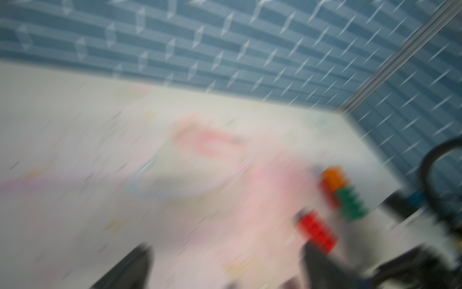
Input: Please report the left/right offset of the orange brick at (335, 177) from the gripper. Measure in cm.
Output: right 25.0 cm
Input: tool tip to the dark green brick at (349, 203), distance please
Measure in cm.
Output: 36.0 cm
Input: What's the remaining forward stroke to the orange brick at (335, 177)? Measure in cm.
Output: 24.5 cm
